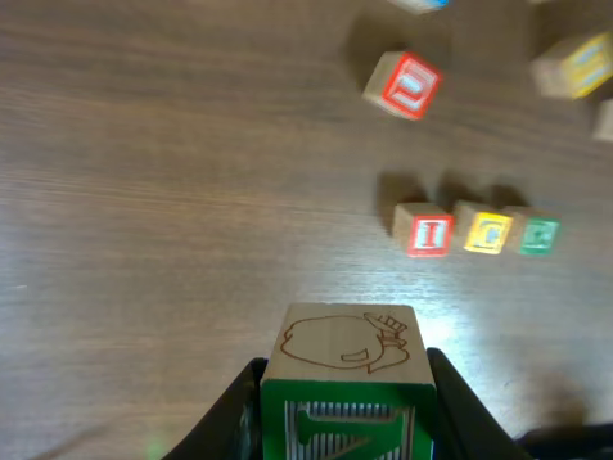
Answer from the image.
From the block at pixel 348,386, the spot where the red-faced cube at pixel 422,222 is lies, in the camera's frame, 2 inches right, 1 inch up and 8 inches forward.
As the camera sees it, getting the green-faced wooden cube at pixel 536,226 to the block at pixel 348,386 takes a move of 6 inches left, 1 inch down and 9 inches back.
